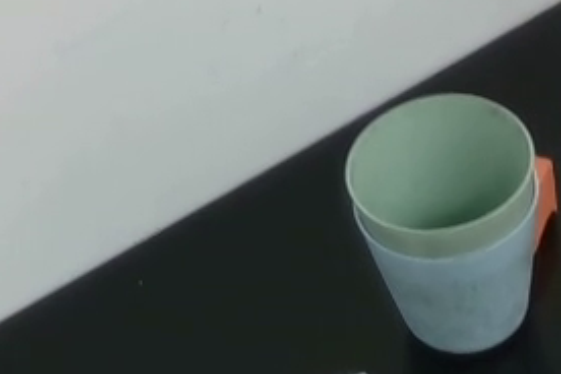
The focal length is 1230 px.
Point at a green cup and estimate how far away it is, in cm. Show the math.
Pixel: (440, 177)
Opposite edges: (346, 181), (533, 170)
Apparent size = √((533 - 346)² + (181 - 170)²) = 187 px
True size ≈ 7.9 cm
Distance from the camera = focal length · true size / apparent size = 1230 · 7.9 / 187 = 52.0 cm
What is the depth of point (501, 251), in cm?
52.0
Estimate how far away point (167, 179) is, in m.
0.68
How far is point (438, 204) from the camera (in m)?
0.58
